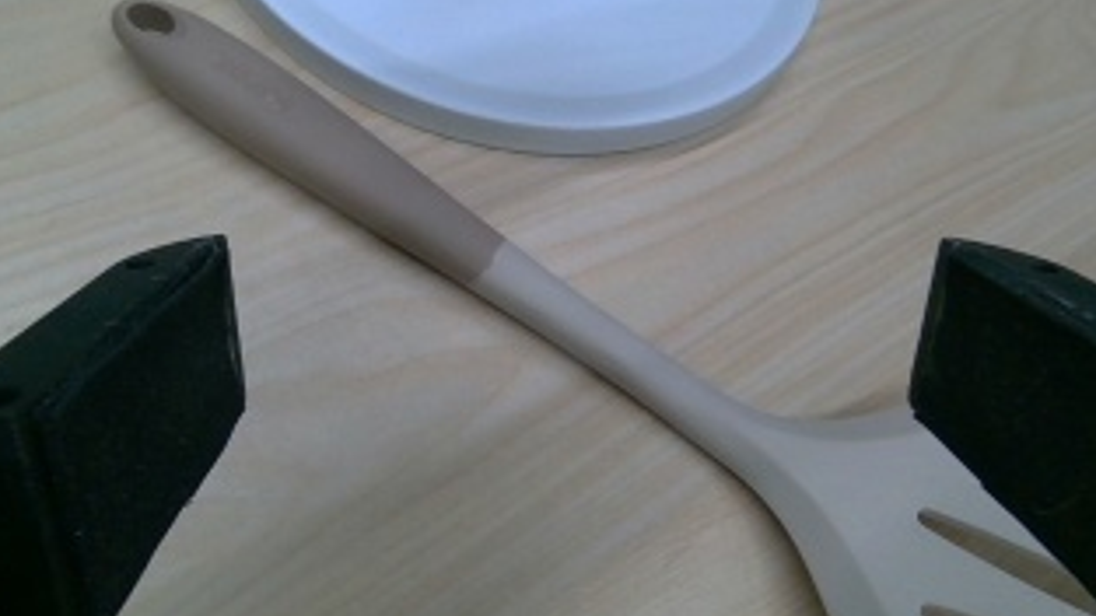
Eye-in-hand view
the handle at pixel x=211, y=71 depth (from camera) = 19 centimeters
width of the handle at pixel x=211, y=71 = 2 centimeters
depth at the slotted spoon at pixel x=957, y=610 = 15 centimeters
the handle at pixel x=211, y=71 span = 11 centimeters
